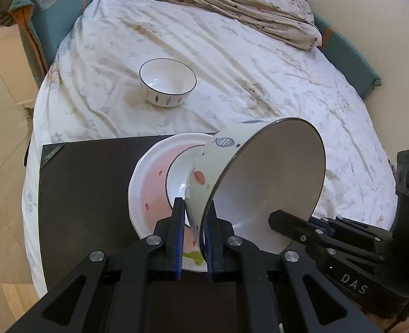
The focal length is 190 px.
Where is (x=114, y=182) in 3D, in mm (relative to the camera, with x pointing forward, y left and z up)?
(256, 135, -26)

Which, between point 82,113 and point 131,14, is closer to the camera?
point 82,113

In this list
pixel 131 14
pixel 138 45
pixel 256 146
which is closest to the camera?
pixel 256 146

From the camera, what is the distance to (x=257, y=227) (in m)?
0.16

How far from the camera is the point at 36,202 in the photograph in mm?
198

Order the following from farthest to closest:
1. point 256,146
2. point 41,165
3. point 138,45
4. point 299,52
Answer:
point 299,52, point 138,45, point 41,165, point 256,146

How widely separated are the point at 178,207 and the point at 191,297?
203mm

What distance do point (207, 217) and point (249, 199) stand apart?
0.229 ft

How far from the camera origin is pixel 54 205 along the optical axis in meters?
0.21

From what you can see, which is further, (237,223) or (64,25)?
(64,25)

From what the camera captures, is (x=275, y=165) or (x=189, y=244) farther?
(x=189, y=244)

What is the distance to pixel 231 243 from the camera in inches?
3.11

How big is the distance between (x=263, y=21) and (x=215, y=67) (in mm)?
588

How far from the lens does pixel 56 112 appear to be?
0.851 ft

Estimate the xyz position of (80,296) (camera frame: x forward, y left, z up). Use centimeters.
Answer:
(4.2, 4.1, -4.6)

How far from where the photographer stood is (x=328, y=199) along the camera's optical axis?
0.35 meters

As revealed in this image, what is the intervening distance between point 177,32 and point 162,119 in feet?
1.21

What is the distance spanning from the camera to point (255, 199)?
0.528 feet

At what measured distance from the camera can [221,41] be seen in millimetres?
507

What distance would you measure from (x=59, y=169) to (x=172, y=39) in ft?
1.49

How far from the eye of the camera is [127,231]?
0.23 metres

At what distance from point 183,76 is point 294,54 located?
0.65 metres

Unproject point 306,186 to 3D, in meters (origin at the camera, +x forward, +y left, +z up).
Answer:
(0.141, -0.086, -0.018)
